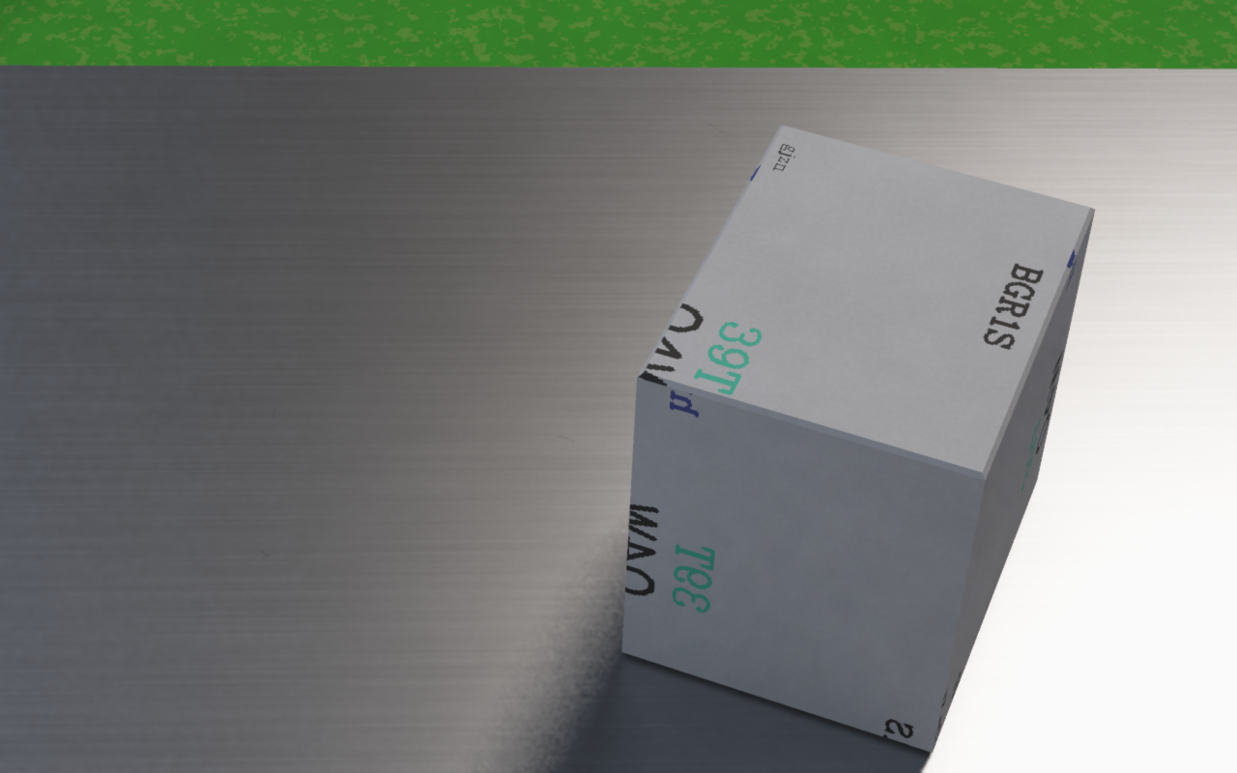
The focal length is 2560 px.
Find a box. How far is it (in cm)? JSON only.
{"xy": [848, 432], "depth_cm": 41.1}
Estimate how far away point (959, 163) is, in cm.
57.5
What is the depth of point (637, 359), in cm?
52.5
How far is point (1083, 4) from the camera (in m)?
2.146
